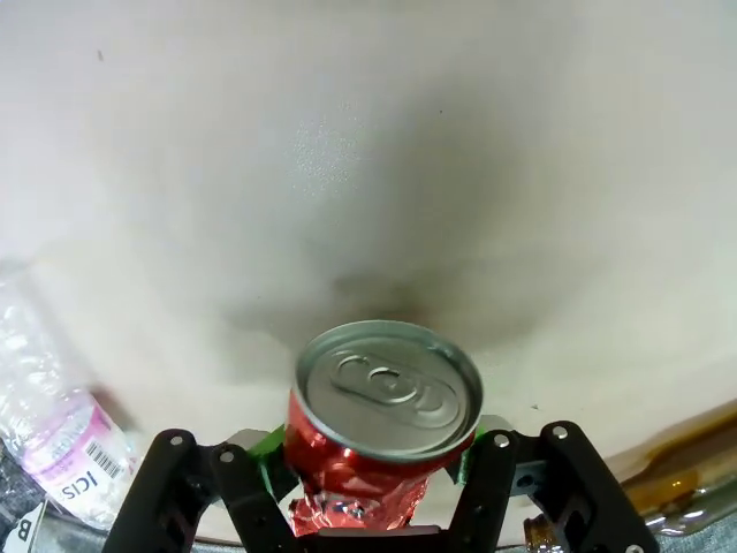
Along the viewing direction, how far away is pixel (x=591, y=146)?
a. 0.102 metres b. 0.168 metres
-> a.
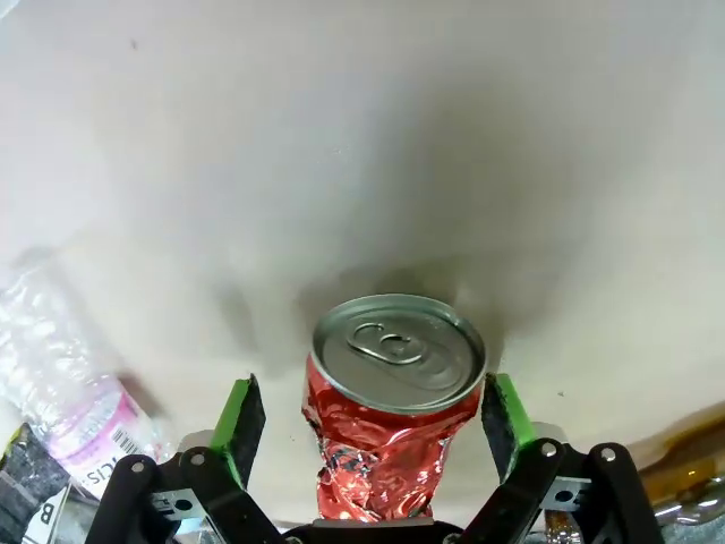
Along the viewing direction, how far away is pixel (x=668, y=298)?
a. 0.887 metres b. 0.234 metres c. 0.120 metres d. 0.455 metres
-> c.
